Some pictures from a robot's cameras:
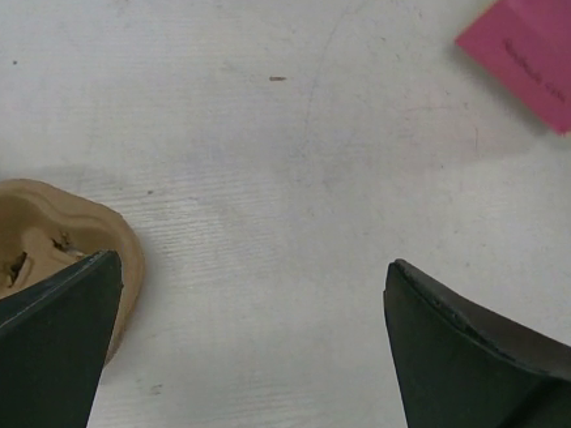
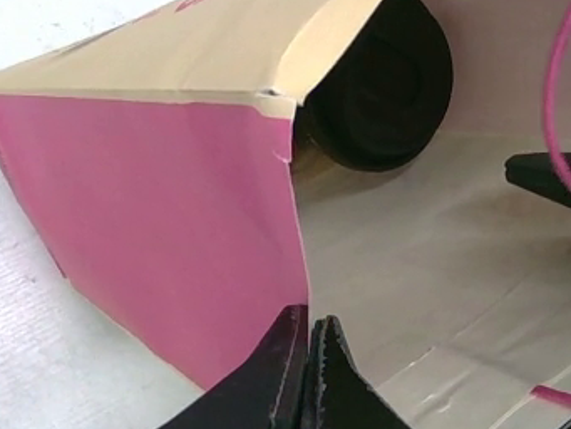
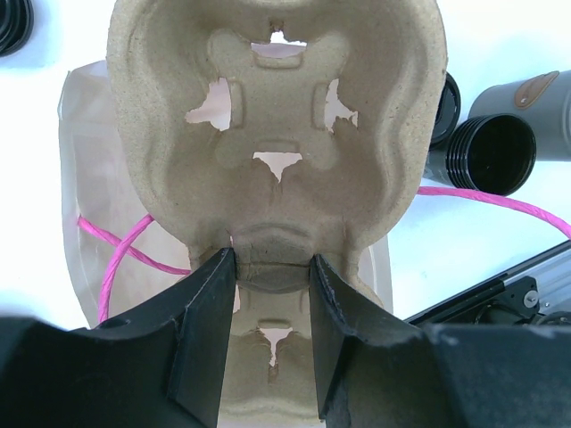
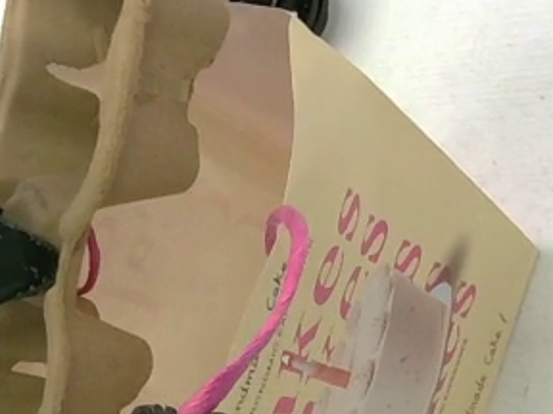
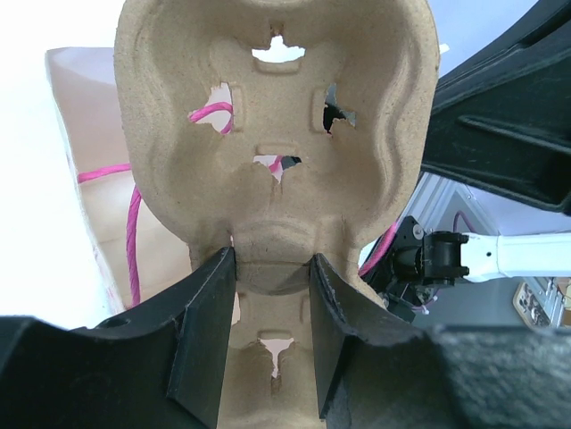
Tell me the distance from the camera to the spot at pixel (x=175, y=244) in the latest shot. 0.454 m, roughly.
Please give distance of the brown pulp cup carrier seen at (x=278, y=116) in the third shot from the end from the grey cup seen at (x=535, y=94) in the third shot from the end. I'd say 0.397 m.
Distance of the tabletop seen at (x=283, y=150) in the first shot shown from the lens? About 0.370 m.
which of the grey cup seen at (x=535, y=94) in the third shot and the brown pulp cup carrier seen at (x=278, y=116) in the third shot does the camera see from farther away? The grey cup is the more distant one.
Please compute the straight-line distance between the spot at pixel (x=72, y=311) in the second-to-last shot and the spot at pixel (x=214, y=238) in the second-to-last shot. My estimate is 0.061 m.
